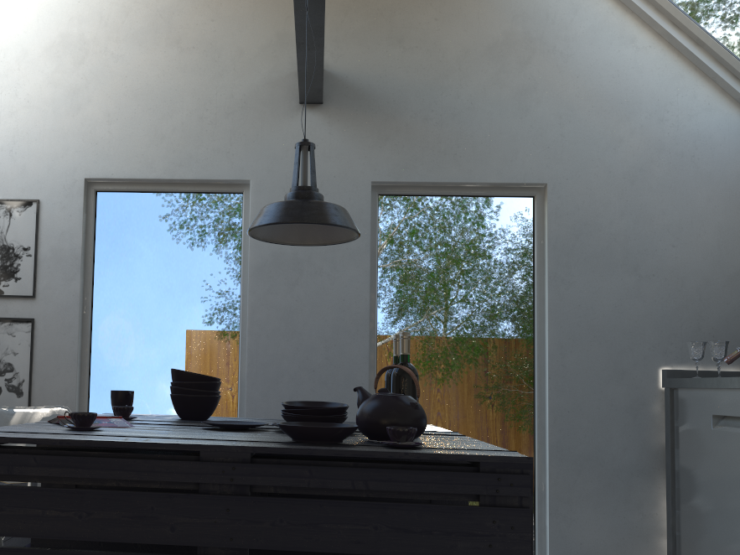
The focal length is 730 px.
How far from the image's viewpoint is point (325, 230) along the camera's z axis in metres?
2.97

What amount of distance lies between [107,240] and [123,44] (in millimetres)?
1168

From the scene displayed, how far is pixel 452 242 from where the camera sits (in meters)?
4.35

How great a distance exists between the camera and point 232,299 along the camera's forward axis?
423 cm

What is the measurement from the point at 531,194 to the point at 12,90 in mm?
3098

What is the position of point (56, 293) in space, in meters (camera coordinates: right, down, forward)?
(-1.82, 0.09, 4.07)

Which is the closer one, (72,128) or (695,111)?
(72,128)

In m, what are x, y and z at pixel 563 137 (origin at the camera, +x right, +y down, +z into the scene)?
(1.08, -0.78, 4.41)

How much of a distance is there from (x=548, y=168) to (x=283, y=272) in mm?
1604

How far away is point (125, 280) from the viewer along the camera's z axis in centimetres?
420

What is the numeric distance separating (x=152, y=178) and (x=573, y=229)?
7.90ft

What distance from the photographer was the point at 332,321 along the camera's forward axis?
4159 millimetres

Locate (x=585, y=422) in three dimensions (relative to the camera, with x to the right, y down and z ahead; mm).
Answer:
(1159, 803, 4179)

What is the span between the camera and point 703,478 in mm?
3810

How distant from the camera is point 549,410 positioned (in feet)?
13.7

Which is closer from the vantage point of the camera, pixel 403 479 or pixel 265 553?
pixel 403 479

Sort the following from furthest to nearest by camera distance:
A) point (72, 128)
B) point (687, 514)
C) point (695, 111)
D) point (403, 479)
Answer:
point (695, 111) → point (72, 128) → point (687, 514) → point (403, 479)

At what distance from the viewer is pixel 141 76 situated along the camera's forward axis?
4.29 meters

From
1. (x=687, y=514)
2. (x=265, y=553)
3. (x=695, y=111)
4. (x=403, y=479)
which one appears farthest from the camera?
(x=695, y=111)

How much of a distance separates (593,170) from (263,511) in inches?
128

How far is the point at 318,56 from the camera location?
3734 mm

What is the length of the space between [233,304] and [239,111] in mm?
1125

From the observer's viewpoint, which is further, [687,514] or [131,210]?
[131,210]
